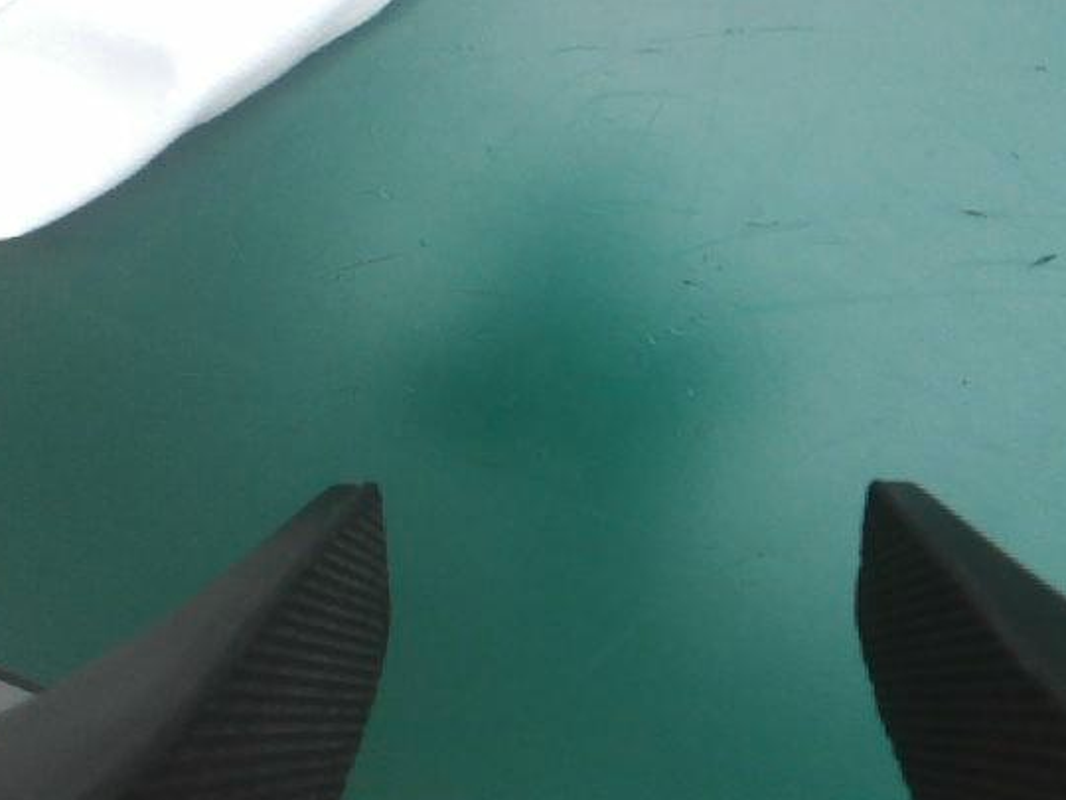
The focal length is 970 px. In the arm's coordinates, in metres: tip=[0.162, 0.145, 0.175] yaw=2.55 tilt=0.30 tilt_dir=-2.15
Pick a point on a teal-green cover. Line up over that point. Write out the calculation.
Teal-green cover: pixel (766, 263)
Going straight down, the gripper lands at: (613, 411)
Gap right in the picture ≈ 0.033 m
Gap up in the picture ≈ 0.035 m
Picture right, in the arm's axes = (cos(yaw), sin(yaw)) = (cos(2.55), sin(2.55)) = (-0.830, 0.558)
Picture up, in the arm's axes = (-sin(yaw), cos(yaw)) = (-0.558, -0.830)
Move = gap right * picture right + gap up * picture up = 0.033 * (-0.830, 0.558) + 0.035 * (-0.558, -0.830) = (-0.047, -0.011) m
Target = tip + move = (0.162, 0.145) + (-0.047, -0.011) = (0.115, 0.134) m
Distance to move = sqrt((-0.047)^2 + (-0.011)^2) = 0.048 m
Lined up to begin with (within 0.02 m)? 0.048 >= 0.02, so no
